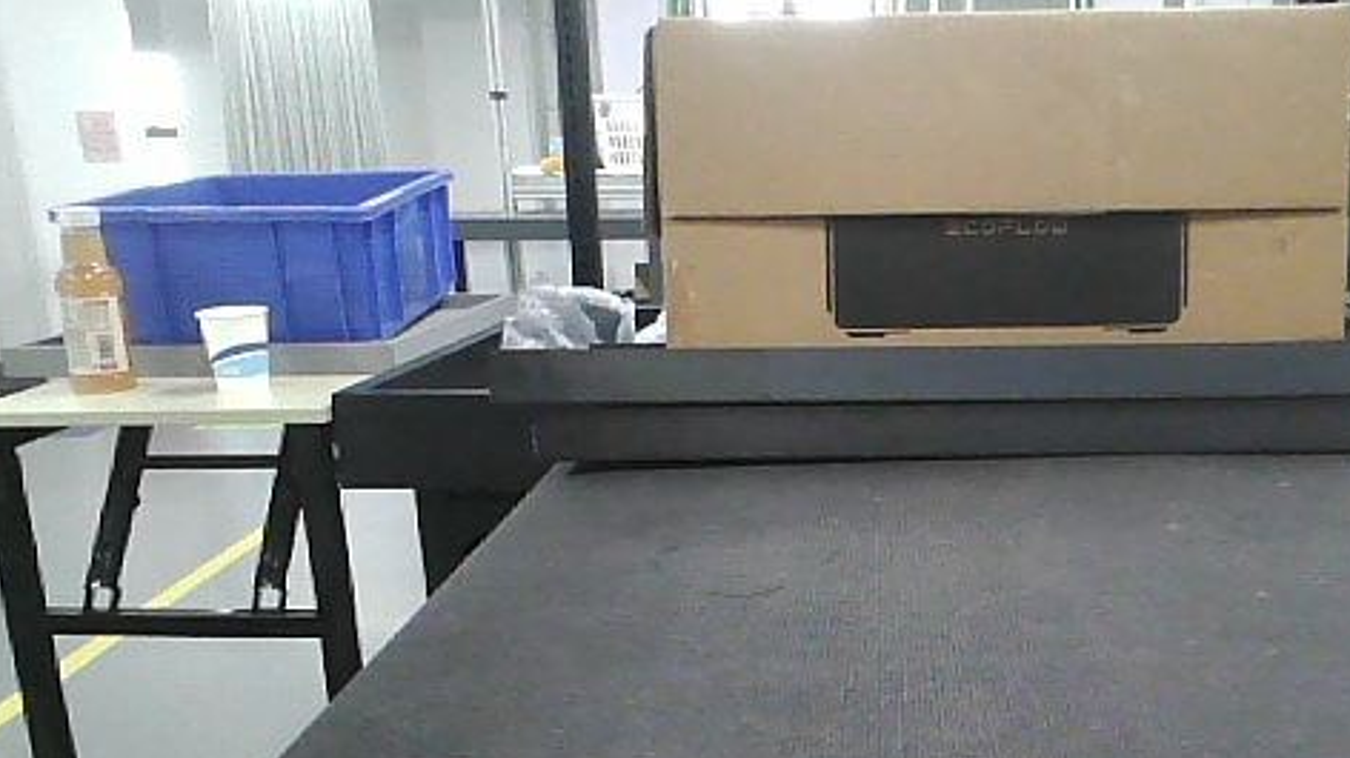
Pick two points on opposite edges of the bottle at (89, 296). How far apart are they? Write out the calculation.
True size ≈ 19.6 cm
Endpoints: (76, 206), (104, 393)
Size in pixels = √((104 - 76)² + (393 - 206)²) = 189 px
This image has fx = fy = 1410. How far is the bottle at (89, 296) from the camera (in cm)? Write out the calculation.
Depth = focal length × true size / size in pixels = 1410 × 19.6 / 189 = 146.2 cm
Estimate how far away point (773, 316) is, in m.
0.931
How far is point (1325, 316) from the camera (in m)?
0.943
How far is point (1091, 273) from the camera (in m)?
0.927
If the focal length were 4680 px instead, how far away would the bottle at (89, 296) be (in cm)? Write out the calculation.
Depth = focal length × true size / size in pixels = 4680 × 19.6 / 189 = 485.3 cm
